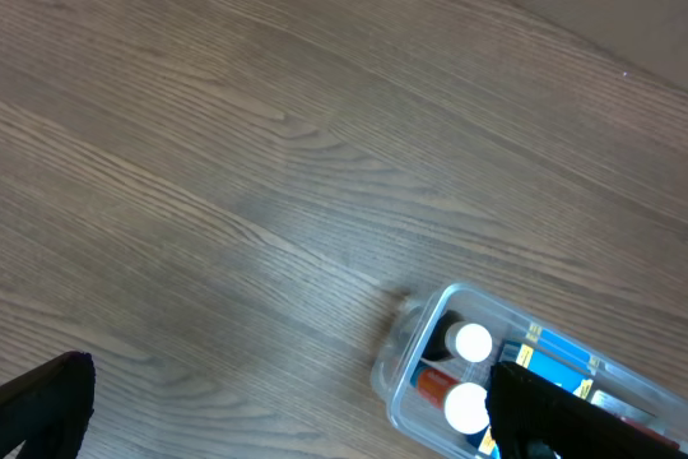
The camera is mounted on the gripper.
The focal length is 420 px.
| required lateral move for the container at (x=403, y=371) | Right |
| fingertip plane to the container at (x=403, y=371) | 17.2 cm |
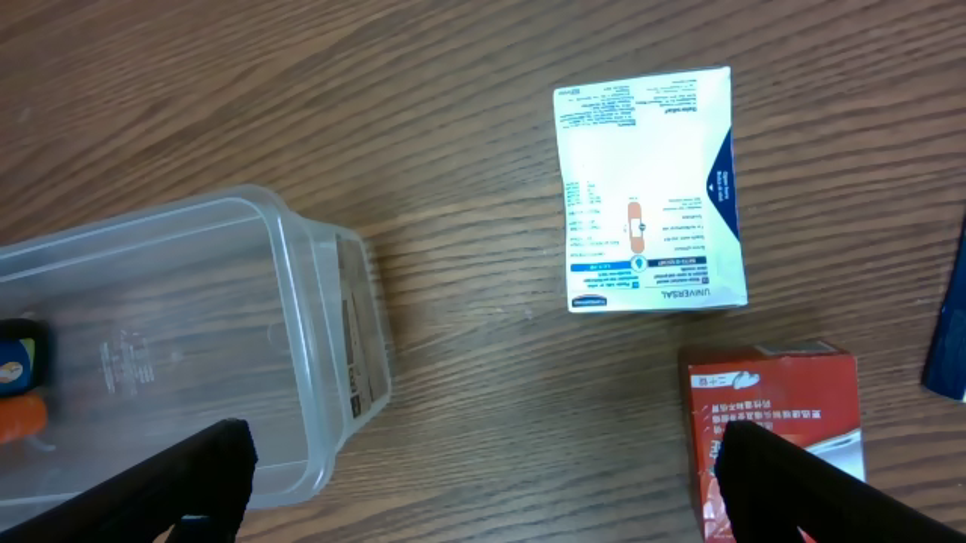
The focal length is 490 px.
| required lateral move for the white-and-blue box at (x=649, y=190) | Right |
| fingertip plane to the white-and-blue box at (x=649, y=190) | 15.0 cm |
